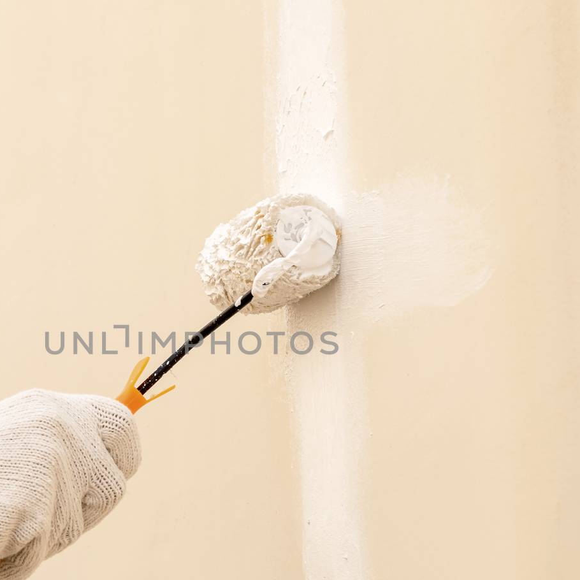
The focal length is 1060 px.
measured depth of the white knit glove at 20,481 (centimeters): 65.8
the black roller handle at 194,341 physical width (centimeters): 0.8
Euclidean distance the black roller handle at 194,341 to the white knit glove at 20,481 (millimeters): 180
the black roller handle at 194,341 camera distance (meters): 0.773
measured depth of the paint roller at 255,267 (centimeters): 75.1
